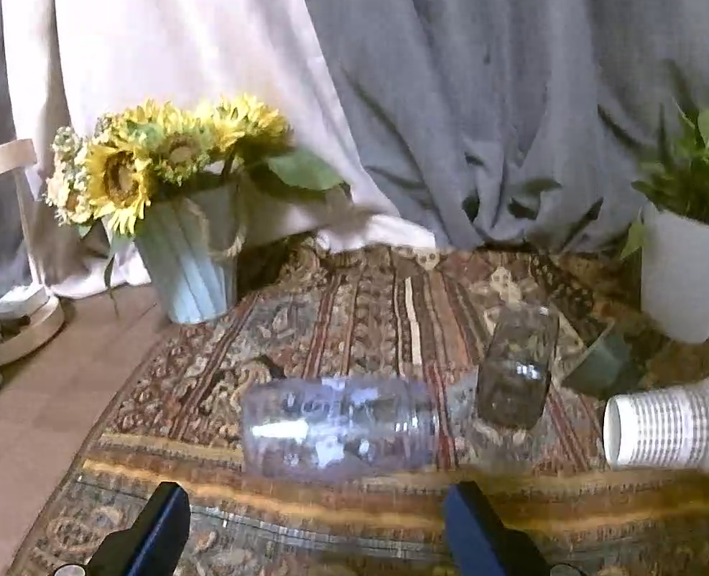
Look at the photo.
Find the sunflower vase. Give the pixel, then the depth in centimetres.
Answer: (193,267), 49.3cm
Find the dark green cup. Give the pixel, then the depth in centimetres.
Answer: (603,360), 32.7cm
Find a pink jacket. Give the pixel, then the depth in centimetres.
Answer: not in this picture
